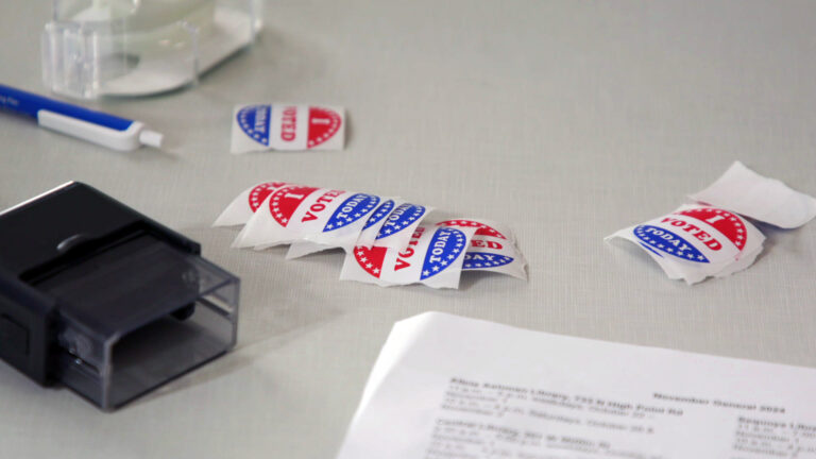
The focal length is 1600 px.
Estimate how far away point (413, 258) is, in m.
0.564
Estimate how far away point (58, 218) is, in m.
0.530
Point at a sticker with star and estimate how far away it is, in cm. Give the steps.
Position in the image: (697, 241)
Endpoints: (610, 237), (761, 244)
Size in pixels = sqrt((761 - 610)**2 + (244 - 237)**2) = 151 px
Physical size ~ 5.5 cm
Distance = focal length * physical size / size in pixels = 1600 * 5.5 / 151 = 58.3 cm
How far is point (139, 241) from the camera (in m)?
0.530
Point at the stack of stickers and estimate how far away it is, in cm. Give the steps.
Position in the image: (371, 235)
Endpoints: (226, 209), (526, 262)
Size in pixels = sqrt((526 - 226)**2 + (262 - 209)**2) = 305 px
Physical size ~ 10.9 cm
Distance = focal length * physical size / size in pixels = 1600 * 10.9 / 305 = 57.2 cm
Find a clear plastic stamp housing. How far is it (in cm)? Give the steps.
Position in the image: (138, 320)
Endpoints: (55, 352), (236, 284)
Size in pixels = sqrt((236 - 55)**2 + (352 - 284)**2) = 193 px
Physical size ~ 6.2 cm
Distance = focal length * physical size / size in pixels = 1600 * 6.2 / 193 = 51.4 cm
